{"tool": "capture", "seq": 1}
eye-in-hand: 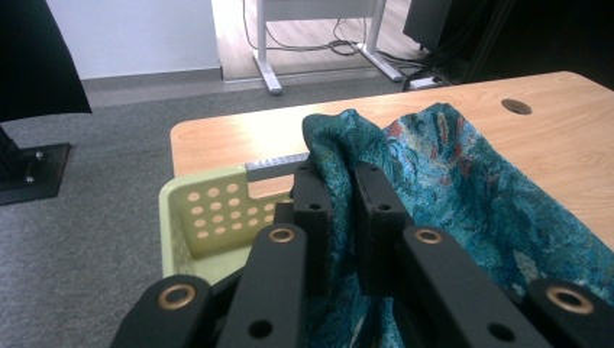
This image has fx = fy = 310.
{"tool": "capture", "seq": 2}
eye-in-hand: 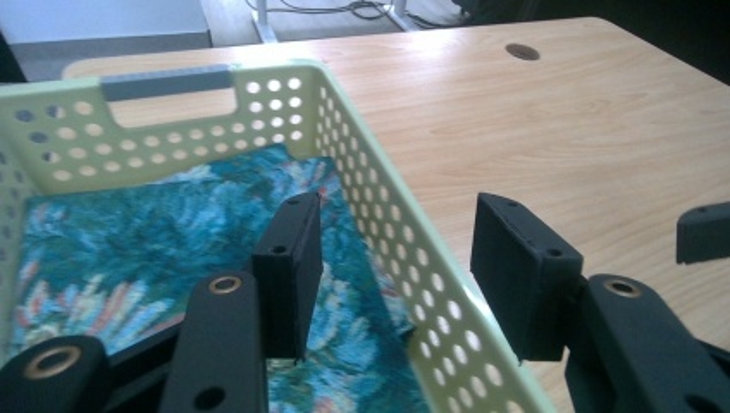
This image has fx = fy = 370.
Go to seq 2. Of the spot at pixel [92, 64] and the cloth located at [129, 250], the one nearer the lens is the cloth located at [129, 250].
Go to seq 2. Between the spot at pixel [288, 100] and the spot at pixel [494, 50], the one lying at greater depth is the spot at pixel [494, 50].
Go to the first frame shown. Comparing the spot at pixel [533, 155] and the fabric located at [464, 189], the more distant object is the spot at pixel [533, 155].
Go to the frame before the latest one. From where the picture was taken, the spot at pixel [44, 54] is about 37.6 inches away.
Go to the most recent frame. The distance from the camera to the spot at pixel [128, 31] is 58.9 inches.
